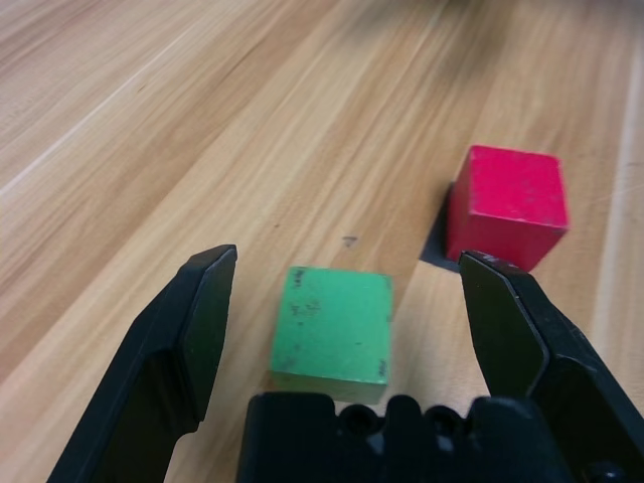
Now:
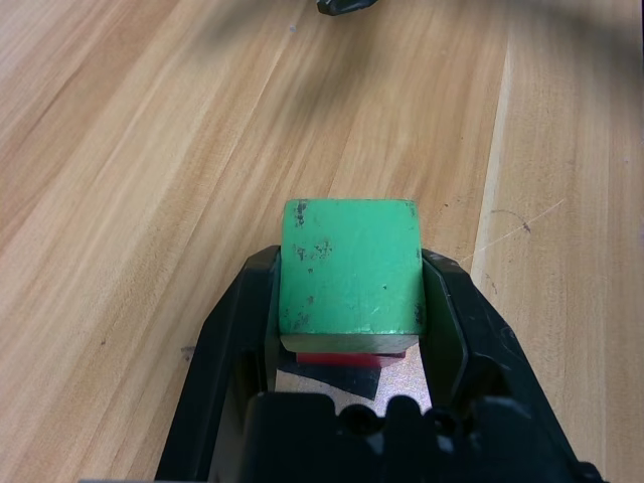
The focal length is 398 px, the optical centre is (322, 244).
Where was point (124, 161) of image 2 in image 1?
[296, 102]
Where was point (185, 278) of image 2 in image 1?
[346, 186]
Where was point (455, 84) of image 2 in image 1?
[586, 65]
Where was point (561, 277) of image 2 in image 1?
out of view
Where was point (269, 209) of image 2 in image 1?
[418, 145]
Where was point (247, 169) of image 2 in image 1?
[398, 115]
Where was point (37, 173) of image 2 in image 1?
[228, 106]
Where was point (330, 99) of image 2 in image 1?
[469, 71]
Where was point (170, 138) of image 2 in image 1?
[333, 89]
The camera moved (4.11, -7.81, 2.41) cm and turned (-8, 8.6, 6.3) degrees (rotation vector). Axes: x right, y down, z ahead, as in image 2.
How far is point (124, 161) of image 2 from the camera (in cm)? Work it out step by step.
Match in image 1: (296, 102)
Lens distortion: small
Without the rotation = (296, 102) rotated by (8, -8.6, -6.3) degrees = (211, 39)
Parallax in y = 39 - 161 = -122 px
Pixels from centre = 39 - 244 = -205 px
Depth = (focal length × move down - pixels from centre × move ahead) / parallax = (398 × (-7.81) - (-205) × 2.41) / (-122) = (-3108.38 - (-494.05)) / (-122) = -2614.33 / (-122) = 21.4 cm
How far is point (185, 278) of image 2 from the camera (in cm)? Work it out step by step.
Match in image 1: (346, 186)
Lens distortion: small
Without the rotation = (346, 186) rotated by (8, -8.6, -6.3) degrees = (276, 128)
Parallax in y = 128 - 278 = -150 px
Pixels from centre = 128 - 244 = -116 px
Depth = (focal length × move down - pixels from centre × move ahead) / parallax = (398 × (-7.81) - (-116) × 2.41) / (-150) = (-3108.38 - (-279.56)) / (-150) = -2828.82 / (-150) = 18.9 cm
